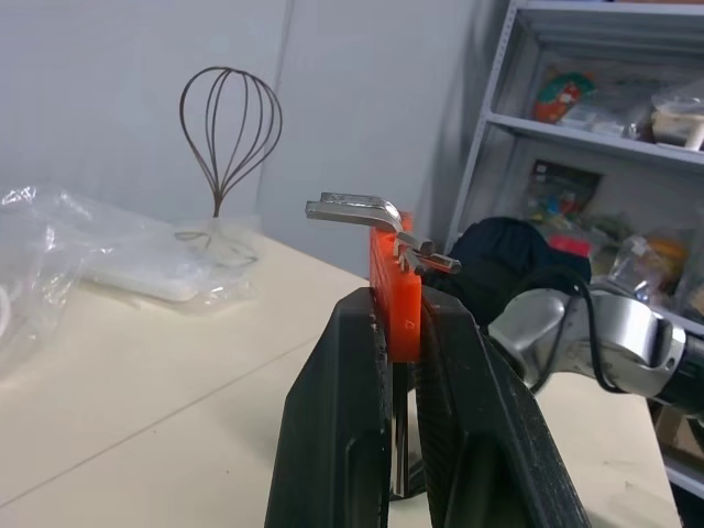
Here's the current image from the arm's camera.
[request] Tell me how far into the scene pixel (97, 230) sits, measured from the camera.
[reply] approx. 50.3 cm
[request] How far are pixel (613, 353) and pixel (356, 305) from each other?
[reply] approx. 28.5 cm
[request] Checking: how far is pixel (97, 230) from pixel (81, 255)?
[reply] approx. 4.3 cm
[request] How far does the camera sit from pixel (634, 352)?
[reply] approx. 29.0 cm
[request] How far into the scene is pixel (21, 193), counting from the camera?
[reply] approx. 47.9 cm
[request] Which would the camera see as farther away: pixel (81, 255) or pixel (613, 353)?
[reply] pixel (81, 255)
